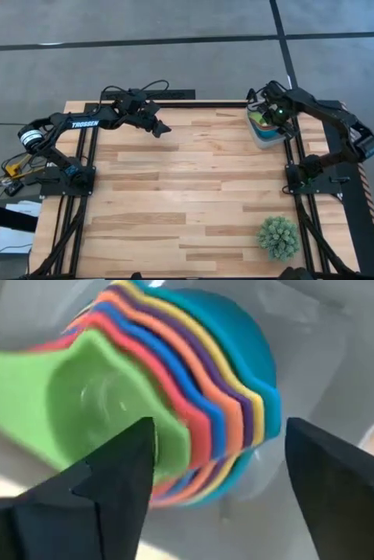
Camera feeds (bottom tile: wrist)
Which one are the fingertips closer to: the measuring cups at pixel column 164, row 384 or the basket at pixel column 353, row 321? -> The measuring cups.
